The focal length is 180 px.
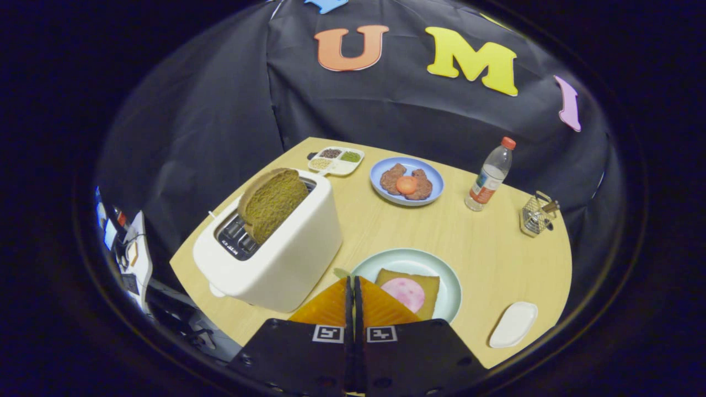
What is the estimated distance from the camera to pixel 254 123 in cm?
66.8

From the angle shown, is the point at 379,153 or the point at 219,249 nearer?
the point at 219,249

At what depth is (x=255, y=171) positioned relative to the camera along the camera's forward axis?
81.6 centimetres

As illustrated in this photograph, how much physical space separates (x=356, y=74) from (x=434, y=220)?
0.665 meters

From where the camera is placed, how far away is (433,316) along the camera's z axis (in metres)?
0.206

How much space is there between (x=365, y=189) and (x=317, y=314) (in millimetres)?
401

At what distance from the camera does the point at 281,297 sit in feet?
0.574

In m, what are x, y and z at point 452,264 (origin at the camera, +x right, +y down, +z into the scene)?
(0.182, 0.140, 0.291)

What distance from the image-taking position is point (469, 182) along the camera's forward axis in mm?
500

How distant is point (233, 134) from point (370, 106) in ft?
2.090

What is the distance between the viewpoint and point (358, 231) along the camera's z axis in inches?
14.05

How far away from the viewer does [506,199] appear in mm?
436

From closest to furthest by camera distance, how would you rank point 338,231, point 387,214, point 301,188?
point 301,188 < point 338,231 < point 387,214

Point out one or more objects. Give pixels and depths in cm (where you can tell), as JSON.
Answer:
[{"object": "white toaster", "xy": [293, 253], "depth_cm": 17.6}, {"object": "pale green plate", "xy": [448, 271], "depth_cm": 25.9}, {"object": "small white tray", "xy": [513, 324]}, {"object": "round pink ham slice", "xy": [411, 293], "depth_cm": 23.0}, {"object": "water bottle", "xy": [488, 177]}, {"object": "blue plate", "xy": [378, 168], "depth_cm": 50.2}]

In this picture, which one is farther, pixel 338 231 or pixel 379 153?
pixel 379 153

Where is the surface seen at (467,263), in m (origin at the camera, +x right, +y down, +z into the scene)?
(0.221, 0.143, 0.289)

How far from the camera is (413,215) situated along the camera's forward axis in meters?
0.397

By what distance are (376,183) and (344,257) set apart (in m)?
0.247
